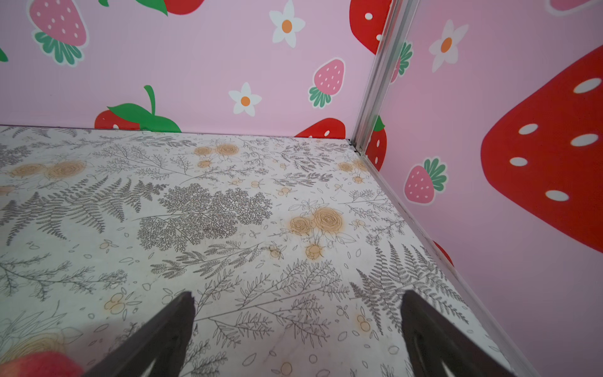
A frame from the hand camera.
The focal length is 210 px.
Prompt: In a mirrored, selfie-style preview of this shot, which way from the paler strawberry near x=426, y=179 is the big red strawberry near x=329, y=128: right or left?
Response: right

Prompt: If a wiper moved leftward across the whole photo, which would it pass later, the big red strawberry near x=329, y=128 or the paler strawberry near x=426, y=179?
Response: the big red strawberry

